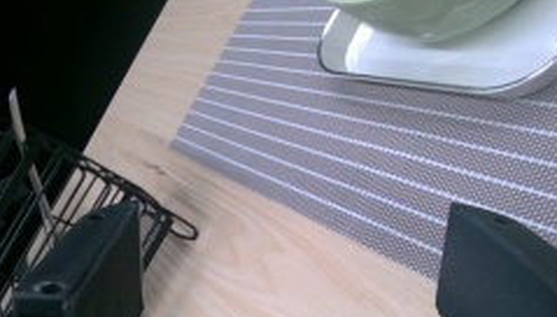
Q: Based on this photo, what's the distance between pixel (231, 257) and pixel (117, 94)? Measure in cm. Number only.
A: 34
Q: Find the depth of pixel (467, 64). Measure in cm. Number only.
A: 26
Q: Depth of pixel (427, 236) from the viewer? Measure in cm. Number only.
A: 23
Q: Is distance camera to pixel (353, 143) smaller than 63 cm?
A: Yes.
Q: What's the depth of pixel (343, 250) in this frame? Measure in cm. Number only.
A: 26
Q: what is distance of pixel (231, 257) to the camera
Measure in cm. Number only.
A: 32
Q: Not the pixel distance, the real one: how far is pixel (353, 143) from pixel (343, 250)? Measure in cm. Number only.
A: 6
